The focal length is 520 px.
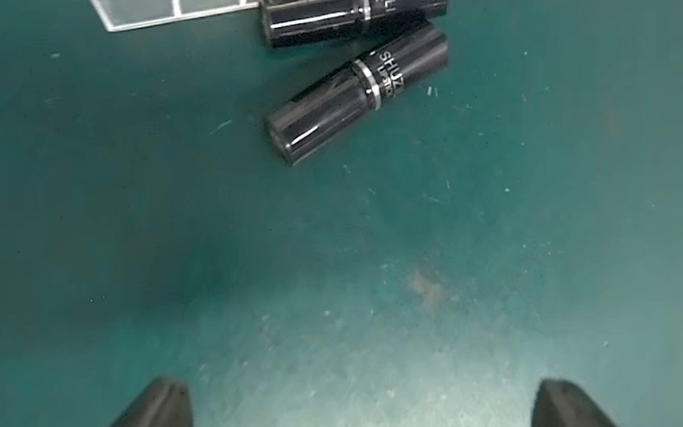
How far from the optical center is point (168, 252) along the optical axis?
0.602 ft

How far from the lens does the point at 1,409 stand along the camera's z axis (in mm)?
172

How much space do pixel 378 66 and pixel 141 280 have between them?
0.106m

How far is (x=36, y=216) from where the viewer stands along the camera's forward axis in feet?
0.573

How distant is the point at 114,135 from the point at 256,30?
2.40 inches

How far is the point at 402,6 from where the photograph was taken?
0.631ft

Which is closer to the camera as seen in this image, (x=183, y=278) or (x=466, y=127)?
(x=183, y=278)

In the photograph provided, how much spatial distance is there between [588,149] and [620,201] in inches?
0.99

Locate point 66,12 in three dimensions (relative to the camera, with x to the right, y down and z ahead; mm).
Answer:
(-95, -66, 177)

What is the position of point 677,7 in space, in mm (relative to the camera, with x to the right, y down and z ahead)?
(166, -95, 239)

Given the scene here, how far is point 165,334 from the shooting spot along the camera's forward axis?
0.183 m

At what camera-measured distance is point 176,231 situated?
184mm

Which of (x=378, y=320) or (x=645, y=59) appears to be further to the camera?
(x=645, y=59)

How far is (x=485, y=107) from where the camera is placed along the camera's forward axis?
212 millimetres

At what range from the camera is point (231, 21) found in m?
0.190

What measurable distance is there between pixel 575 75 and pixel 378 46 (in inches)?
3.76

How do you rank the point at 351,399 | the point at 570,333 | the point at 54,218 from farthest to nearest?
the point at 570,333 > the point at 351,399 > the point at 54,218

